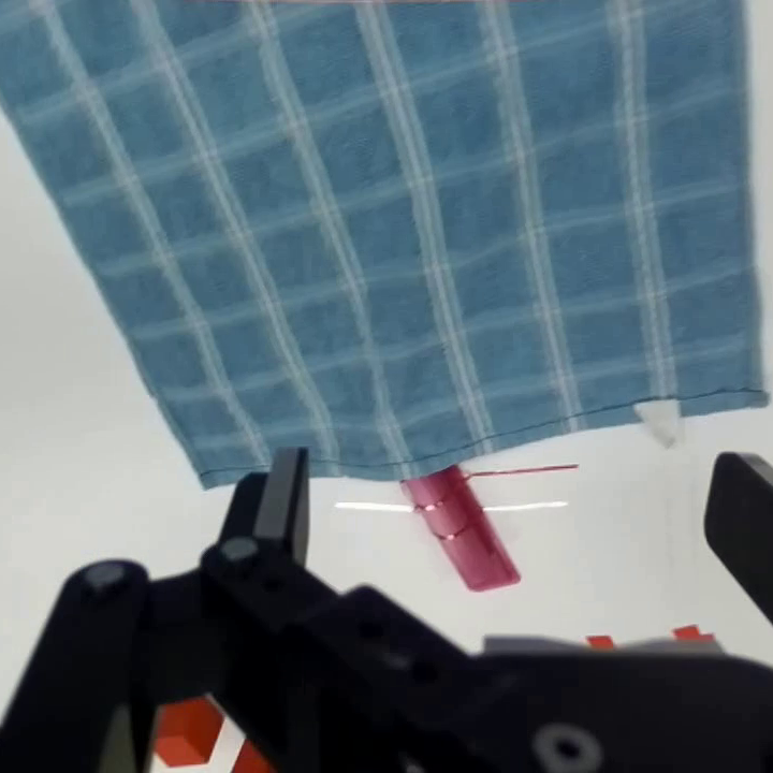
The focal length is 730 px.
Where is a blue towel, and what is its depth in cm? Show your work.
Position in the image: (403, 200)
Edge pixels: (75, 243), (750, 243)
Size in the image = 750 - 75 = 675 px
True size ≈ 40.5 cm
Distance from the camera = focal length × true size / size in the image = 730 × 40.5 / 675 = 43.8 cm
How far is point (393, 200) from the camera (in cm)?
42.0
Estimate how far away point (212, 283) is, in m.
0.471
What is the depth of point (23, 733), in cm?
8.0
